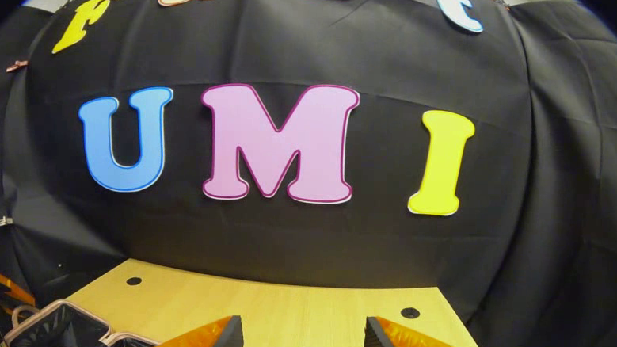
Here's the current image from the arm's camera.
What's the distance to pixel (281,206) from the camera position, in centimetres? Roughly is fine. 62 centimeters
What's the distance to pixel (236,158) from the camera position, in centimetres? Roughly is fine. 60 centimeters
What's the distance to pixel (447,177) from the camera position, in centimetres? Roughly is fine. 59 centimeters
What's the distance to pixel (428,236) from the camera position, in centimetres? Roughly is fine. 63 centimeters
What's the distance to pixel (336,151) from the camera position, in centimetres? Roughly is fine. 59 centimeters
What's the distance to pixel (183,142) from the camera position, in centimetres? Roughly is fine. 60 centimeters
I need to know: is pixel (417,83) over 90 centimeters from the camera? no
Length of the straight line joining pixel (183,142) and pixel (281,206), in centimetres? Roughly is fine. 32 centimeters
